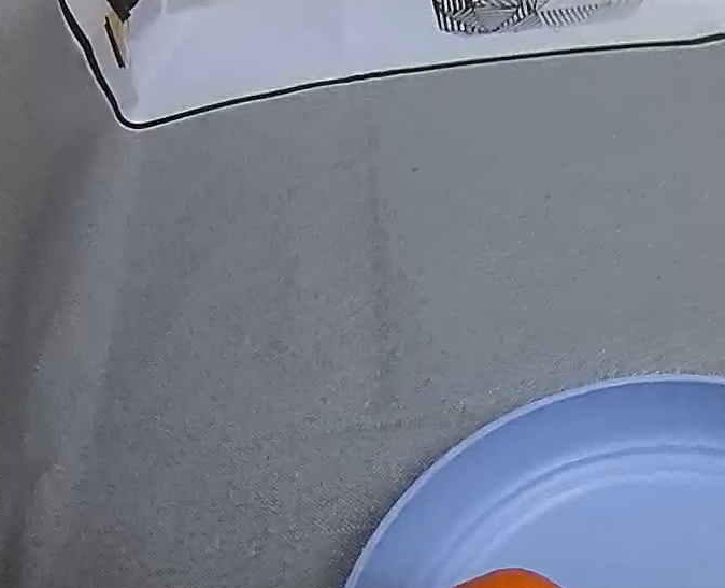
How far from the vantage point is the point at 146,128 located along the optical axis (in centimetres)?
40.7

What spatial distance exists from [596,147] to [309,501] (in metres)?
0.202

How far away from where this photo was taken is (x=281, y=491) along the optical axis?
0.255 meters

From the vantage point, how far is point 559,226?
12.38 inches

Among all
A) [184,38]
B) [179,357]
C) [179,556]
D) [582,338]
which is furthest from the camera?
[184,38]

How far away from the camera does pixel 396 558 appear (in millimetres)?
207

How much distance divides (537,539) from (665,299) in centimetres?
11.3

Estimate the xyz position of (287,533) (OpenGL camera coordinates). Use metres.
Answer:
(-0.025, -0.074, -0.243)

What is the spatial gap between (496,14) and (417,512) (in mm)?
309

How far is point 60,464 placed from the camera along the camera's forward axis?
10.77 inches

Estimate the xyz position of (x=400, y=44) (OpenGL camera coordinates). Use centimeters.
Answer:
(1.7, 13.6, -42.1)

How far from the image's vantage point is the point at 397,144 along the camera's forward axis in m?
0.365

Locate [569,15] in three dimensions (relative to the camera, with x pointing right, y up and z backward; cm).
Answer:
(10.8, 15.8, -41.7)

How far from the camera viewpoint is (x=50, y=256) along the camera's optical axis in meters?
0.311

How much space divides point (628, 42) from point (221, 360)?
268mm

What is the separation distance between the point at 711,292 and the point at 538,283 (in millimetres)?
66

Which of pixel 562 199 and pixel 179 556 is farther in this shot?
pixel 562 199

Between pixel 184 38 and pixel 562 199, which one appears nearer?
pixel 562 199

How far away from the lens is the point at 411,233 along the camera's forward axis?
325mm

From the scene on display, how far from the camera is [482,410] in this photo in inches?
10.32

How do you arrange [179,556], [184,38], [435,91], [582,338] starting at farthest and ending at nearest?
[184,38]
[435,91]
[582,338]
[179,556]

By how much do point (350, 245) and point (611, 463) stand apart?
146 millimetres

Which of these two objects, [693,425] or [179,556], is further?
[179,556]
